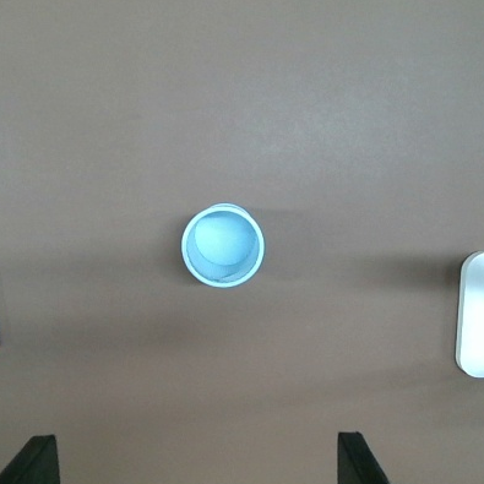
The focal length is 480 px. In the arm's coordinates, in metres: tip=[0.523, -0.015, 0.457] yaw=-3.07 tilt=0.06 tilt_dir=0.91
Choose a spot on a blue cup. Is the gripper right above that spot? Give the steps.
Blue cup: at (223, 246)
Where the gripper would land: (233, 258)
Offset right in the picture ≈ -0.011 m
Offset up in the picture ≈ 0.015 m
Picture right, in the arm's axes = (cos(yaw), sin(yaw)) = (cos(-3.07), sin(-3.07)) = (-0.997, -0.072)
Picture up, in the arm's axes = (-sin(yaw), cos(yaw)) = (0.072, -0.997)
Move = offset right · picture right + offset up · picture up = -0.011 · (-0.997, -0.072) + 0.015 · (0.072, -0.997) = (0.012, -0.014) m
Target = tip + move = (0.523, -0.015) + (0.012, -0.014) = (0.535, -0.029) m
Distance to move = √(0.012² + (-0.014)²) = 0.018 m
Lined up (within 0.02 m)? 0.018 < 0.02, so yes
